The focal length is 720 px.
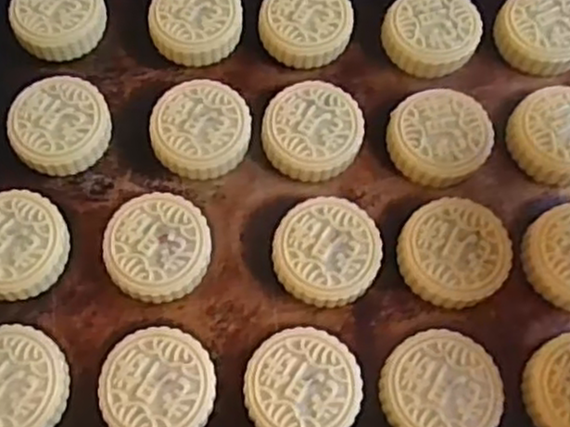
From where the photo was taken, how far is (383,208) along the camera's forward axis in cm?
51.7

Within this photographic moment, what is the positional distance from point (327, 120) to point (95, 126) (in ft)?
0.55

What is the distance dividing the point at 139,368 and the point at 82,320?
0.197 feet

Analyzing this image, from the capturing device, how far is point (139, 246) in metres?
0.47

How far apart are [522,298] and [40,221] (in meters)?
0.33

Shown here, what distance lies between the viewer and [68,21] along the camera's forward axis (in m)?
0.54

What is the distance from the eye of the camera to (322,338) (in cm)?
46.0

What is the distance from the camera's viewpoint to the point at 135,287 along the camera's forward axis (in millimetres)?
465

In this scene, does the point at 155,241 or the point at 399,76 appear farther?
the point at 399,76

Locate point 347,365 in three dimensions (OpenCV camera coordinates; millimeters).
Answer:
(38, 94, 453)

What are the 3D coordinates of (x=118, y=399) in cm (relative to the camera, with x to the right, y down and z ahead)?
(-10.1, 11.3, 43.4)

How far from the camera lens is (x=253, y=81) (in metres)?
0.56

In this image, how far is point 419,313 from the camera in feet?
1.63

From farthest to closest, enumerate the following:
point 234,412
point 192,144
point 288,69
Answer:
point 288,69
point 192,144
point 234,412

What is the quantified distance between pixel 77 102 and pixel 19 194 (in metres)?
0.08

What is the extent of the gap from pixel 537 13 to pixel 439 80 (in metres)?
0.09

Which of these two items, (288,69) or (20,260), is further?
(288,69)

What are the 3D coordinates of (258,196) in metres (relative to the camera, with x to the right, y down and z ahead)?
(-0.019, -0.012, 0.520)

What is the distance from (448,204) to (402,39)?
13.6cm

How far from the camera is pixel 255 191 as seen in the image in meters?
0.52

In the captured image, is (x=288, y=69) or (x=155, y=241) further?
(x=288, y=69)

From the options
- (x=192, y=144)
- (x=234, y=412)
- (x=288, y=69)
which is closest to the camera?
(x=234, y=412)

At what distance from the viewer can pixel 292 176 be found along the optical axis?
0.52 meters
